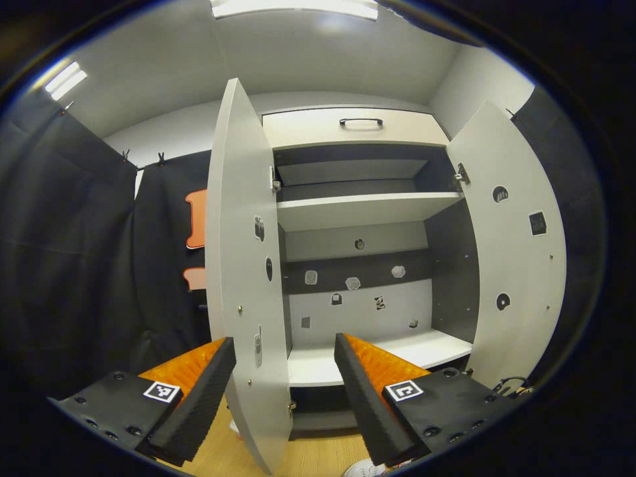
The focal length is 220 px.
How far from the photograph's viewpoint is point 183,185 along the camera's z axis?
0.93m

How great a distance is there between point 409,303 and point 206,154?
4.245 ft

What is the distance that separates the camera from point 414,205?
1.515ft

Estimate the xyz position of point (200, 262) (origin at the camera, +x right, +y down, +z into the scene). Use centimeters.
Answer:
(-53.5, 12.4, 85.8)

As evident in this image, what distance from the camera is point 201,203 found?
0.86 meters

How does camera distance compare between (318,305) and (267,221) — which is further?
(318,305)

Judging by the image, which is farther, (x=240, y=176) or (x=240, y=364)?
(x=240, y=176)

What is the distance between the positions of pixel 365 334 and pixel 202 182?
1066mm

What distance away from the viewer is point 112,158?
29.11 inches

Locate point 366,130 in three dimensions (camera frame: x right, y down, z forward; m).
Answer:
(0.135, -0.309, 0.466)

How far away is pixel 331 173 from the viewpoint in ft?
2.01

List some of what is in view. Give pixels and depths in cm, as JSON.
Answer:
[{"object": "cabinet", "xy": [364, 205], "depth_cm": 44.8}]

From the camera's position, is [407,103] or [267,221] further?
[407,103]

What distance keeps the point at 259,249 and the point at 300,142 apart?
340 mm

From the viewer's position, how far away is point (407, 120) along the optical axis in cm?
47.5

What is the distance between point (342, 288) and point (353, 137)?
1.545 feet

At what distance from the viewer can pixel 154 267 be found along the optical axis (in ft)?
2.72

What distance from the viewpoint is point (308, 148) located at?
0.47 m
